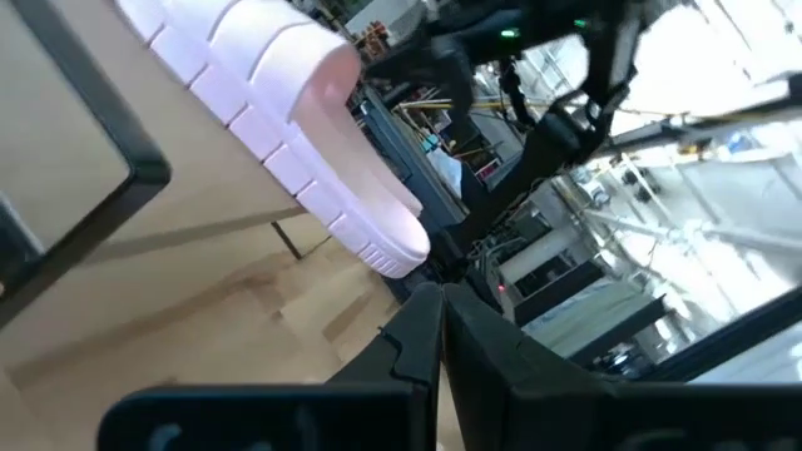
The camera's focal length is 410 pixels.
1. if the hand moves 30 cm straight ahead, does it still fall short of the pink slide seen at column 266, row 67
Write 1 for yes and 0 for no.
0
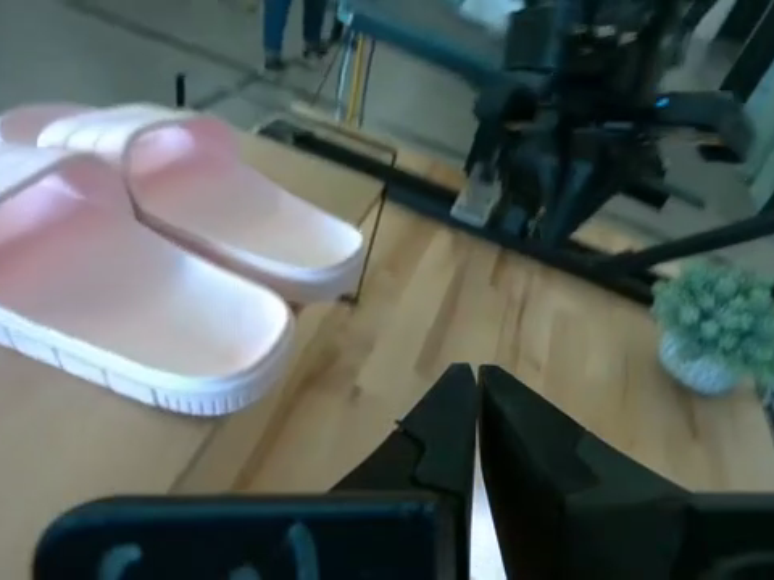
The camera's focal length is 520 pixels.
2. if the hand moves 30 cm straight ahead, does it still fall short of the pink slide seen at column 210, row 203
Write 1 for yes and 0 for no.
0
